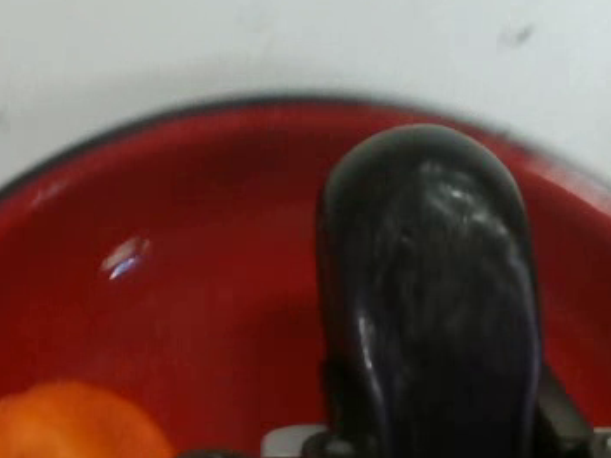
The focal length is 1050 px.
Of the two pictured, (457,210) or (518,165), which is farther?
(518,165)

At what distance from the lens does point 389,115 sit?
242 mm

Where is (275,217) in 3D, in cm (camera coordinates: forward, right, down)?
(26.6, -0.8, -0.3)

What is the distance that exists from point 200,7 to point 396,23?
5.3cm

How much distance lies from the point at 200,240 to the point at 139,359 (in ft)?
0.116

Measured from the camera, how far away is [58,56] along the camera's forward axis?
0.934ft

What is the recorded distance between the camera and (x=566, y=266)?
9.83 inches

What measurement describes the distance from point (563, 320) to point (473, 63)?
2.80 inches

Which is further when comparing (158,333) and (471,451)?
(158,333)

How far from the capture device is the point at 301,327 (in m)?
0.270

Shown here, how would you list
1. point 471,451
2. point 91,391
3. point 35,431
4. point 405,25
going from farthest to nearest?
point 405,25 > point 91,391 > point 35,431 > point 471,451

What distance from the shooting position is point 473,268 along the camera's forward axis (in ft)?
0.524

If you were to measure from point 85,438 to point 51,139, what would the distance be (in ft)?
0.301

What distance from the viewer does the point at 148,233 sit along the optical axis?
10.47 inches

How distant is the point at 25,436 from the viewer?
222mm

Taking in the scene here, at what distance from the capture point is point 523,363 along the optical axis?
0.159 metres

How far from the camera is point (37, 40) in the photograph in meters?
0.285

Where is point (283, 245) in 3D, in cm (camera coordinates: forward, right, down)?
(26.9, -0.6, 0.4)

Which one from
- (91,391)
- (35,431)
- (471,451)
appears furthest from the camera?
(91,391)

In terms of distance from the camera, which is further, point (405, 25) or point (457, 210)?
point (405, 25)

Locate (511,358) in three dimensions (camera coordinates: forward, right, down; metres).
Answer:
(0.159, 0.031, 0.019)

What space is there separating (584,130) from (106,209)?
123mm
